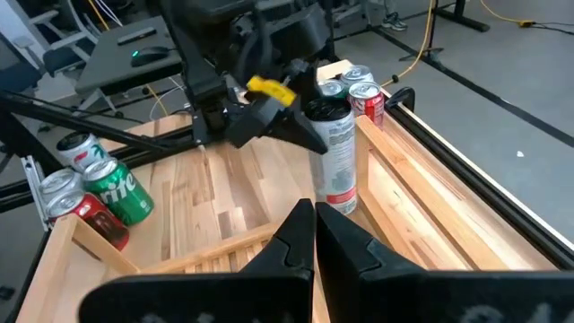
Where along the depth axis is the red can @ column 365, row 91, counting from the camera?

50.6 cm

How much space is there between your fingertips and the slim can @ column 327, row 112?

22.8 cm

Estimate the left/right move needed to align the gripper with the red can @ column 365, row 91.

11.6 cm to the right

